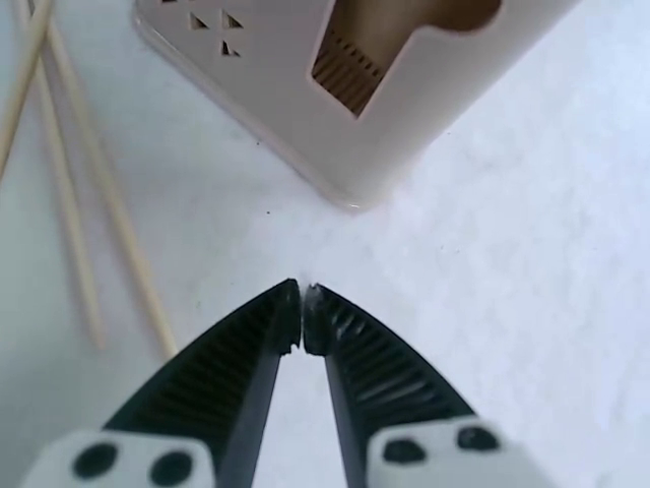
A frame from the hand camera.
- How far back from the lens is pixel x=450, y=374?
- Roughly 20.3 centimetres from the viewpoint.
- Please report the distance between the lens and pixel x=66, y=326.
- Close to 16.8 centimetres.
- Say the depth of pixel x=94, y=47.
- It's roughly 20.2 centimetres from the lens.
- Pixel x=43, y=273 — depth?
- The camera is 17.0 centimetres from pixel x=43, y=273.
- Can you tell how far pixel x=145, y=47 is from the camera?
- Maybe 20.8 centimetres.
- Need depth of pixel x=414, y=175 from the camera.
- It's about 23.0 centimetres away.
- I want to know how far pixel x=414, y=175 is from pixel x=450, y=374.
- Roughly 9.7 centimetres in a straight line.
